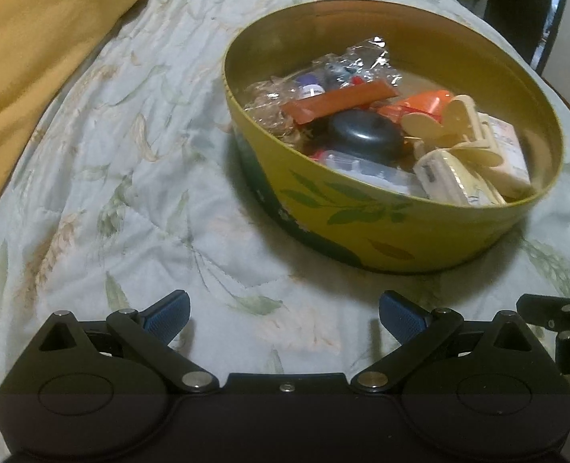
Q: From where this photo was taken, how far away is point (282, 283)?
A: 18.4 cm
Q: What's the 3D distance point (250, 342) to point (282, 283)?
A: 4.2 cm
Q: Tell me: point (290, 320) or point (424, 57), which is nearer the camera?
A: Point (290, 320)
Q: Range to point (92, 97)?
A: 27.0 cm
